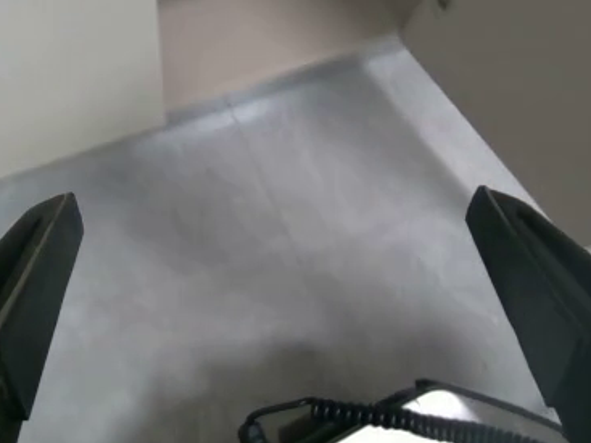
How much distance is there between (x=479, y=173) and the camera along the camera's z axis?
0.867 m

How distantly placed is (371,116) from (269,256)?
0.284m

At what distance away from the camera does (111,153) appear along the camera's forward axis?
0.725 m

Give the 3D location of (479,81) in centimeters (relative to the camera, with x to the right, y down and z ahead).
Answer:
(22.7, -17.5, 68.9)

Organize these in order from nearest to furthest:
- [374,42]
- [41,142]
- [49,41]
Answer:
1. [49,41]
2. [41,142]
3. [374,42]

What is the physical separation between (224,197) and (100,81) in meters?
0.258

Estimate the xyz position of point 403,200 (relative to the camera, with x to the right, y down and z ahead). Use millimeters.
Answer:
(160, -31, 820)

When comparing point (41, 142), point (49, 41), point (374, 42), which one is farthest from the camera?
point (374, 42)

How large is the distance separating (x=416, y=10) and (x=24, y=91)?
500 mm

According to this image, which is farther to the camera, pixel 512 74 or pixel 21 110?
pixel 512 74

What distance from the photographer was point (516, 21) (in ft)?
2.008

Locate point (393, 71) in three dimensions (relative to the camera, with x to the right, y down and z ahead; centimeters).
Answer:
(15.7, -24.3, 88.2)

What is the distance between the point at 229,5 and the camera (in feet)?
2.344

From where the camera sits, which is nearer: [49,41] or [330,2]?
[49,41]

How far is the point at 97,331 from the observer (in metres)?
0.650

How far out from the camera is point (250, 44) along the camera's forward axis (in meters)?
0.707

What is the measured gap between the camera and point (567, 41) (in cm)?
58.0

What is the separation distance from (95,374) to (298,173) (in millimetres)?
396

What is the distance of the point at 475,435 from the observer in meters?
0.480

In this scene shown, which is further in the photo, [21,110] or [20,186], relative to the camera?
[20,186]

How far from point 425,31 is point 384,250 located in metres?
0.304

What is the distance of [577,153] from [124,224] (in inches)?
22.11

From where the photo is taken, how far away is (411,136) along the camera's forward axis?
2.800 ft
